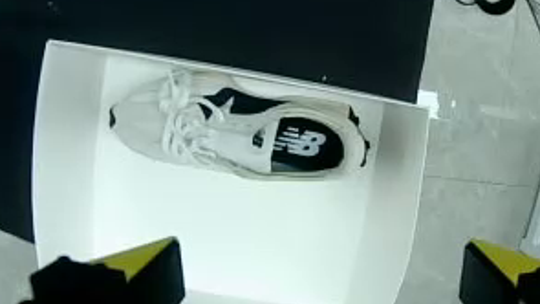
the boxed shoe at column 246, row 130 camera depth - 37.0cm.
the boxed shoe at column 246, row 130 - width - 8.2cm.
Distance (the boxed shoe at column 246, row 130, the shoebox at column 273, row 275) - 22.8cm.
